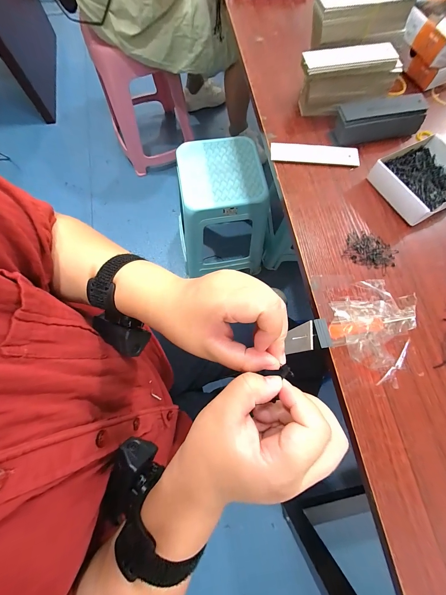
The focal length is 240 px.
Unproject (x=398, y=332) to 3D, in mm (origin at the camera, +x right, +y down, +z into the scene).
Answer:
(203, 40, 274)

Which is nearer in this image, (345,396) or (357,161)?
(345,396)

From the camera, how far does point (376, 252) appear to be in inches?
12.08

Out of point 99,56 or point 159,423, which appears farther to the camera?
point 99,56

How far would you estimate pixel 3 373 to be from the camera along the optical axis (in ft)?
0.484

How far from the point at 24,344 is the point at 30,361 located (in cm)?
1.3

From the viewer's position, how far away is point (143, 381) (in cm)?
30.6

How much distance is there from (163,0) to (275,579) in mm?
2678

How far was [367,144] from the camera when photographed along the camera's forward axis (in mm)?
366

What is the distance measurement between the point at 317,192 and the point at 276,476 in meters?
0.340

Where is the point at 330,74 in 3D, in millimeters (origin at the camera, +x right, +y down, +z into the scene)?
(145, -302, 323)

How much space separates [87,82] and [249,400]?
2.045m

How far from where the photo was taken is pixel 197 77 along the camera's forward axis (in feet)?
4.073

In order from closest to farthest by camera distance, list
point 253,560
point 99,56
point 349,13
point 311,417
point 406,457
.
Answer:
1. point 311,417
2. point 406,457
3. point 349,13
4. point 99,56
5. point 253,560

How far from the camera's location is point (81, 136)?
1.354 meters

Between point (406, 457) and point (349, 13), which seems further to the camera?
point (349, 13)

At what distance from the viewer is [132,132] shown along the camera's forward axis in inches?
43.06

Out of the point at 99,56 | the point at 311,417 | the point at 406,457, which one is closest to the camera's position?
the point at 311,417

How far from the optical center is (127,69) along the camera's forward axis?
2.800 feet

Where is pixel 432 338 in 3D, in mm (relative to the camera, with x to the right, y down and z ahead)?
(242, 47, 275)

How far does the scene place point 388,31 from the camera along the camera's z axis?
327 mm

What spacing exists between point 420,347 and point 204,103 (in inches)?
65.64

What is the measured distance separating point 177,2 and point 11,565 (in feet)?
3.728
